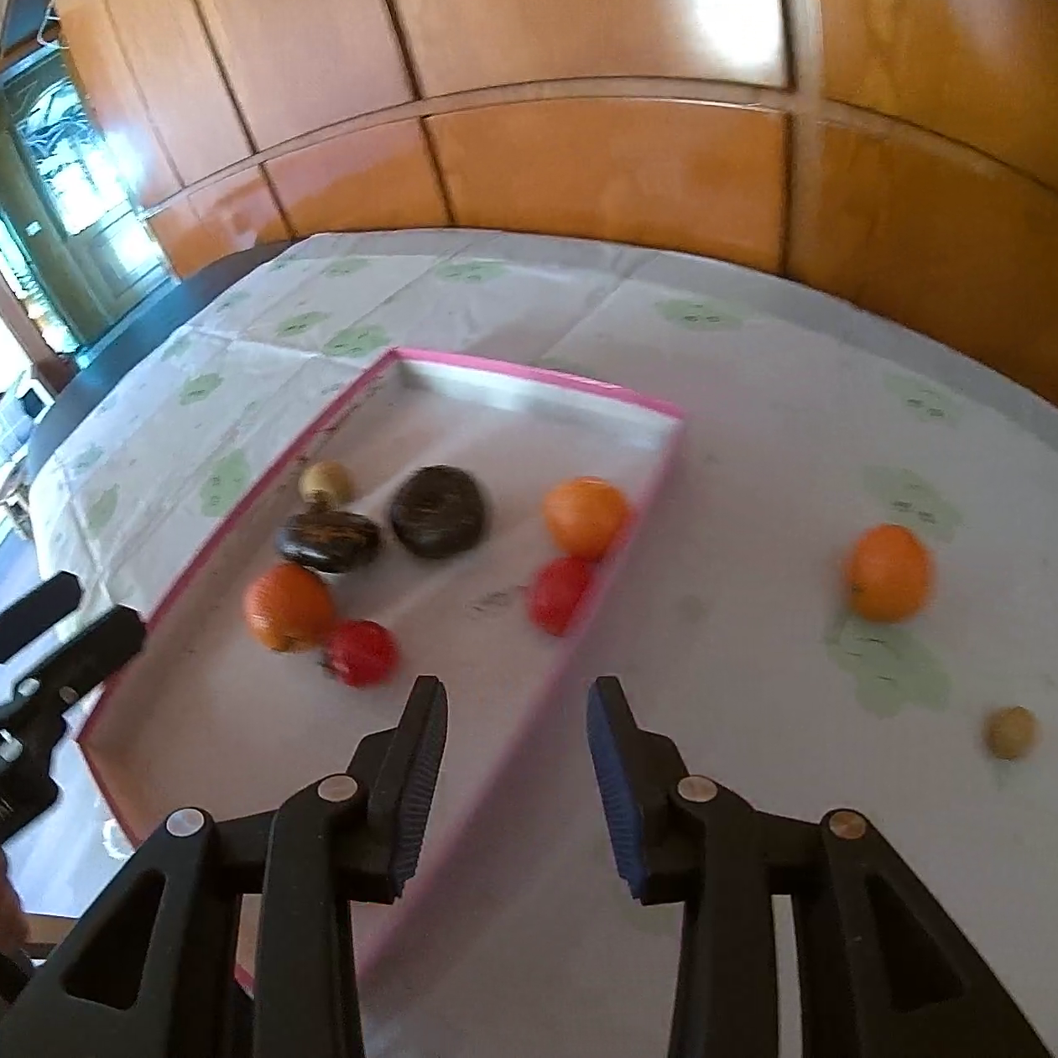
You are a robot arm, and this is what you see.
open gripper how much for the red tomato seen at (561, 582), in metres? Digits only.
0.020
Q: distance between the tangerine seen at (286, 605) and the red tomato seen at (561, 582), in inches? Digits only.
4.4
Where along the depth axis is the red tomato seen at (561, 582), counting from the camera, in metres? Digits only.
0.195
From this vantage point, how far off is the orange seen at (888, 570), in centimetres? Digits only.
16.9
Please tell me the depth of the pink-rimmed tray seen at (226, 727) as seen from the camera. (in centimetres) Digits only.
20.8
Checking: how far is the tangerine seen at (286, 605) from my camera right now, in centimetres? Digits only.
19.8
